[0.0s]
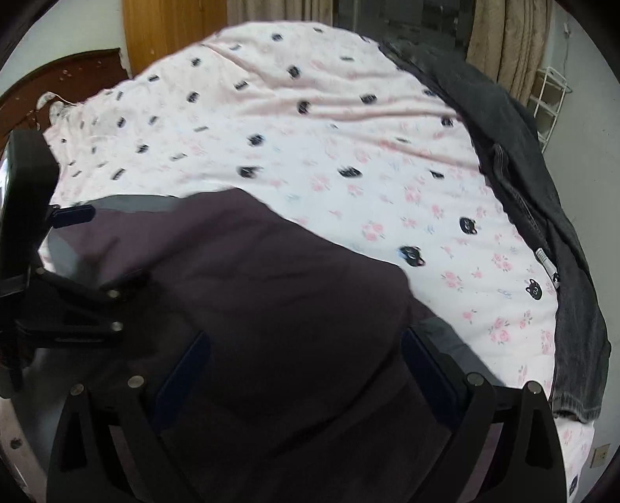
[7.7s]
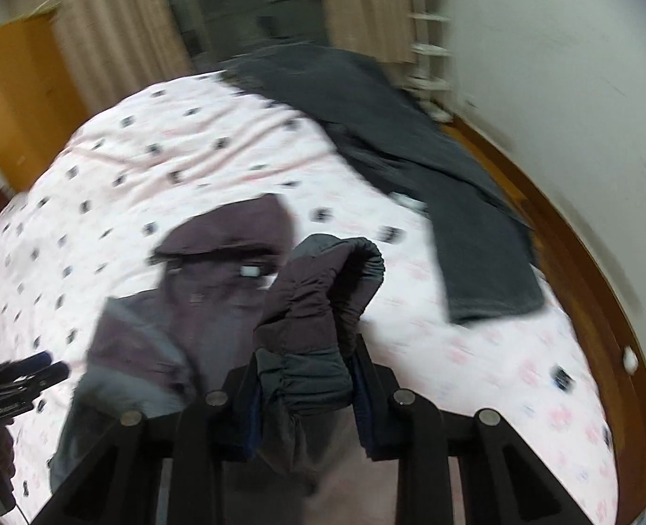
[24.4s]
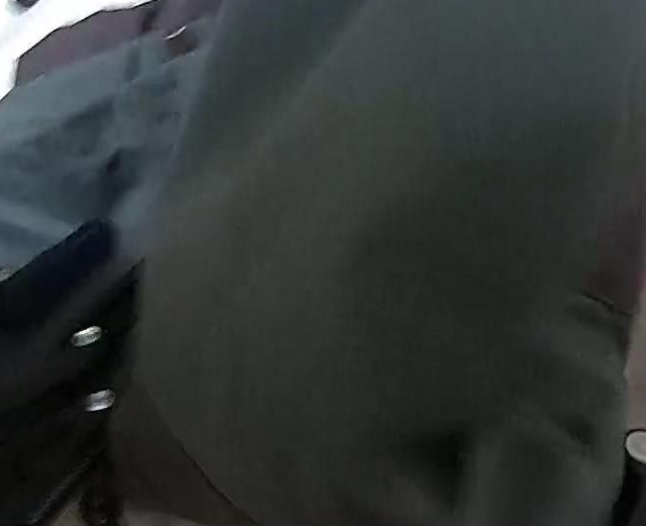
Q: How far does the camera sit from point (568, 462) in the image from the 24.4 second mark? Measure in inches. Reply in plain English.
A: Estimated at 3.3 inches.
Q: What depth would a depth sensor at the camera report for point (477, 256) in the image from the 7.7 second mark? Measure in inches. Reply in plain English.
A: The depth is 13.3 inches.
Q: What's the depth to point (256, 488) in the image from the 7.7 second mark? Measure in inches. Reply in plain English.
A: It's roughly 8.6 inches from the lens.
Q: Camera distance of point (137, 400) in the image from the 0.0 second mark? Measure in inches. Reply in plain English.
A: The camera is 1.9 inches from point (137, 400) in the image from the 0.0 second mark.
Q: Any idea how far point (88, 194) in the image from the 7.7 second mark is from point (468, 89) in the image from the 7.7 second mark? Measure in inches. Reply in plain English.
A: Roughly 73.1 inches in a straight line.
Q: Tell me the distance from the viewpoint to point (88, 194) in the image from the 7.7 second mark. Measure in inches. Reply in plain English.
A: The camera is 22.4 inches from point (88, 194) in the image from the 7.7 second mark.
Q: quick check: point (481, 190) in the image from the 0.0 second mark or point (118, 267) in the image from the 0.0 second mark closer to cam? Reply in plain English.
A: Point (118, 267) in the image from the 0.0 second mark is in front.
